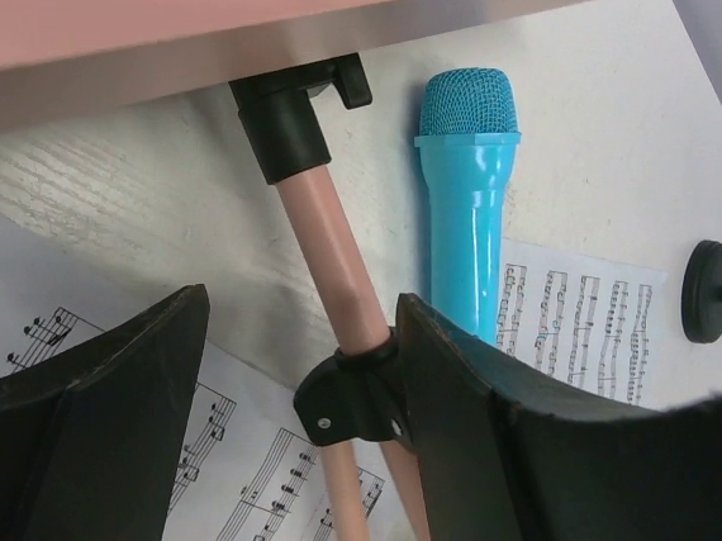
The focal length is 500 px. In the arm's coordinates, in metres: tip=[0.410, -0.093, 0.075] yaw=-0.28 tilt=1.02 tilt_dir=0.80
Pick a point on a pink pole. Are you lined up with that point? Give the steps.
Pink pole: pixel (314, 212)
Where the gripper would land, going straight down: (216, 283)
Error right in the picture ≈ 0.004 m
Error up in the picture ≈ 0.026 m
Picture right, in the arm's axes = (cos(yaw), sin(yaw)) = (cos(-0.28), sin(-0.28)) = (0.961, -0.276)
Picture up, in the arm's axes = (-sin(yaw), cos(yaw)) = (0.276, 0.961)
Move = error right * picture right + error up * picture up = 0.004 * (0.961, -0.276) + 0.026 * (0.276, 0.961) = (0.011, 0.024) m
New position = tip + move = (0.410, -0.093) + (0.011, 0.024) = (0.421, -0.069) m
Distance to move = sqrt(0.011^2 + 0.024^2) = 0.026 m
Lined up (within 0.02 m)? 0.026 >= 0.02, so no
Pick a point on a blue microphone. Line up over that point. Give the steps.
Blue microphone: pixel (466, 143)
Where the gripper would land, going straight down: (216, 283)
Error right in the picture ≈ 0.096 m
Error up in the picture ≈ 0.059 m
Picture right, in the arm's axes = (cos(yaw), sin(yaw)) = (cos(-0.28), sin(-0.28)) = (0.961, -0.276)
Picture up, in the arm's axes = (-sin(yaw), cos(yaw)) = (0.276, 0.961)
Move = error right * picture right + error up * picture up = 0.096 * (0.961, -0.276) + 0.059 * (0.276, 0.961) = (0.109, 0.030) m
New position = tip + move = (0.410, -0.093) + (0.109, 0.030) = (0.519, -0.063) m
Distance to move = sqrt(0.109^2 + 0.030^2) = 0.113 m
Lined up before moving (within 0.02 m)? 0.113 >= 0.02, so no
